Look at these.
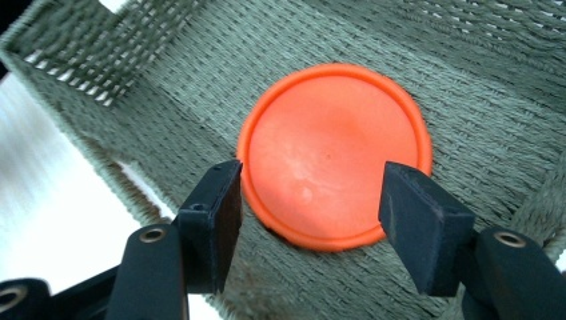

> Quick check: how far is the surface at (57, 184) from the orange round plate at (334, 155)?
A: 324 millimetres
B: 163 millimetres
A: 324 millimetres
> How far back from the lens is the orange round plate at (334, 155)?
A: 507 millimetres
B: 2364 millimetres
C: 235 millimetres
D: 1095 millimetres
C: 235 millimetres
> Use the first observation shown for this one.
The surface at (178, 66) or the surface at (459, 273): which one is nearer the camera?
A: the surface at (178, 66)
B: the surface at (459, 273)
B: the surface at (459, 273)
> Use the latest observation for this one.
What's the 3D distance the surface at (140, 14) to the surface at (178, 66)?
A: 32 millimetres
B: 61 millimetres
B: 61 millimetres
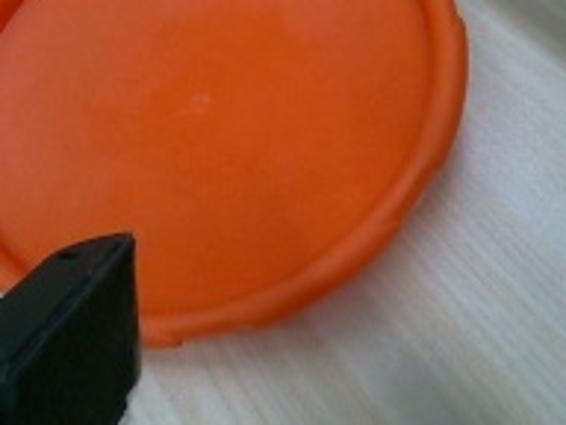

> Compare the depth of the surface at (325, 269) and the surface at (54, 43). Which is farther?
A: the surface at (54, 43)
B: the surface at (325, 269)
A: the surface at (54, 43)
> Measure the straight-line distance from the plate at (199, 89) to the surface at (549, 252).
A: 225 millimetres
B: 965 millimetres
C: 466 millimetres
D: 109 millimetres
D: 109 millimetres
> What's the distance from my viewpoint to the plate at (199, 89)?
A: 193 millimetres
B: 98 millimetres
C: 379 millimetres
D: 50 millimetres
A: 193 millimetres
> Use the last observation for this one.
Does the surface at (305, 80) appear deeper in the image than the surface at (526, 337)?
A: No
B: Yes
B: Yes
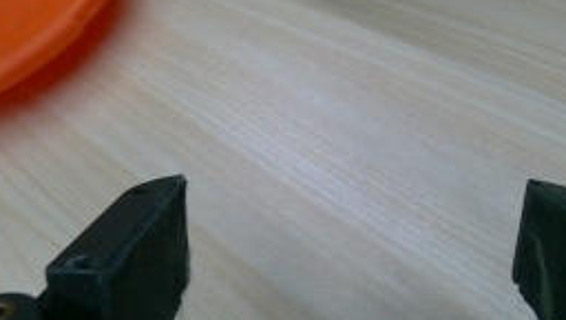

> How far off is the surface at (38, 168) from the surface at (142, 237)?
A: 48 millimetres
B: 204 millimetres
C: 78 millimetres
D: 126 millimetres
D: 126 millimetres
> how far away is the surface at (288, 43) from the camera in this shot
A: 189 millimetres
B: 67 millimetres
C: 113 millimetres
A: 189 millimetres
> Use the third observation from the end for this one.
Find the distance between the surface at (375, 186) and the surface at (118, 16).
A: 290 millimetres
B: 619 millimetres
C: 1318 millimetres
A: 290 millimetres
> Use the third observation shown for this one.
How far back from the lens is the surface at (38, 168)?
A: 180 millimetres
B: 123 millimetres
A: 180 millimetres
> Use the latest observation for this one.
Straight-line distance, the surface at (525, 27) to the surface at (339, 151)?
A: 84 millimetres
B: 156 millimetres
A: 84 millimetres
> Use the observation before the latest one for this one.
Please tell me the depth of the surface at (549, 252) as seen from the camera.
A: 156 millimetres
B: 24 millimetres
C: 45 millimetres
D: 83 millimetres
A: 156 millimetres
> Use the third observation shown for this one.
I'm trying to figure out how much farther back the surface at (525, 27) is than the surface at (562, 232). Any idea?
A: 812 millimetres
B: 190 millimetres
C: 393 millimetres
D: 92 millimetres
D: 92 millimetres
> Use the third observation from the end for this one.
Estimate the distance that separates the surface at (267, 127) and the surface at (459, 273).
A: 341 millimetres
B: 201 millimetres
B: 201 millimetres
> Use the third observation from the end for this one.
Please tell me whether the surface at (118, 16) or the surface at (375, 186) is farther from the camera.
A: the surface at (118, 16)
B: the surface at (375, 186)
A: the surface at (118, 16)
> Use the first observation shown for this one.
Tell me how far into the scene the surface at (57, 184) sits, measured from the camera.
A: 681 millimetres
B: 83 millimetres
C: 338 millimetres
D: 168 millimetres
C: 338 millimetres
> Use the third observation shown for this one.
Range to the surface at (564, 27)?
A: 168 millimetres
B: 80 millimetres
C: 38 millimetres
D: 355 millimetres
A: 168 millimetres
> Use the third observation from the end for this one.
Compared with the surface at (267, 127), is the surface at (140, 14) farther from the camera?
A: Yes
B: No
A: Yes
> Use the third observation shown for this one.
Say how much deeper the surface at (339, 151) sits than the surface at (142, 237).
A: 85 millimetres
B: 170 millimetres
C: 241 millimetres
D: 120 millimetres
A: 85 millimetres
